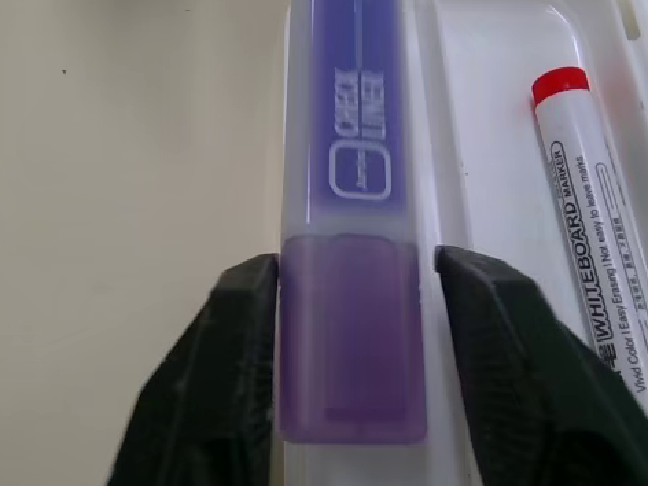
Input: Please tell me the depth of point (85, 184) as seen from the camera. In cm, please.
Output: 14 cm
Input: Determine whether the purple highlighter at (353, 155) is located at a distance greater than 8 cm from the camera.
Output: yes
Input: What's the 3D distance point (102, 291) to the purple highlighter at (353, 155) (cm)?
Output: 7 cm
Input: How far from point (471, 103) is point (111, 135) (cm)?
Output: 10 cm
Input: Depth estimate for point (621, 184), please. In cm, please.
Output: 14 cm
Input: How far from the camera would you say point (529, 30) is (cm)?
Output: 15 cm
Input: From the camera, how far is point (102, 291) (cm)?
Output: 13 cm
Input: Does point (422, 39) sit beyond the 9 cm mark from the camera?
Output: yes
